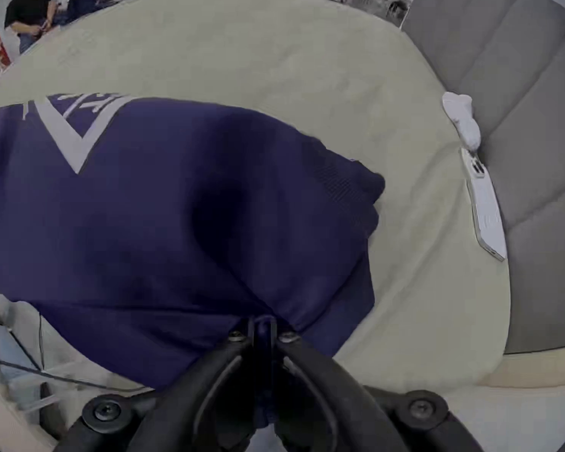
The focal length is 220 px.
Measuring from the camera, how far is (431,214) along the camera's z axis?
0.563ft

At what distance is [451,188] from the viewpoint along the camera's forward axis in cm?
19.3

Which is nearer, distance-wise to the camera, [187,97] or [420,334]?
[420,334]

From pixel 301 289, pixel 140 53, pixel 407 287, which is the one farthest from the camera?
pixel 140 53

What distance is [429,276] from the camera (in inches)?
5.95

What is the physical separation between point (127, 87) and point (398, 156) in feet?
0.989

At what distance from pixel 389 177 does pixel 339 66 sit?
18.8 centimetres

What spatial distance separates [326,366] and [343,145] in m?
0.169

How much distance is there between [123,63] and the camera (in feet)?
0.615

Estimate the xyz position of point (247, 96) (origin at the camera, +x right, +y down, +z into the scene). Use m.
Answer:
(-0.032, -0.124, 0.183)

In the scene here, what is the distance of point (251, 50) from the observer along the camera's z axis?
0.223 meters

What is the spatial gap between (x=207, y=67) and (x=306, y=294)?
25.3 centimetres

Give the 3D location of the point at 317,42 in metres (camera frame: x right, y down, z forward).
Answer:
(0.062, -0.294, 0.266)

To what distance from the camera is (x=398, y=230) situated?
0.528ft

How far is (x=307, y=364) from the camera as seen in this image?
2.71 inches

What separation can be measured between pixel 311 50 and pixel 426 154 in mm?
215

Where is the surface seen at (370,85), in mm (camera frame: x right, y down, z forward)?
(120, -185, 236)

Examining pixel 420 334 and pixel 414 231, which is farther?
pixel 414 231

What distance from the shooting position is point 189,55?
20.3 cm

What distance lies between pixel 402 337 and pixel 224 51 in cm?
35.7

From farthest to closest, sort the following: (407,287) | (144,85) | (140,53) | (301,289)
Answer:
(140,53)
(144,85)
(407,287)
(301,289)

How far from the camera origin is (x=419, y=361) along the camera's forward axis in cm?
12.9

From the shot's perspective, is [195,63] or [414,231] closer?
[414,231]
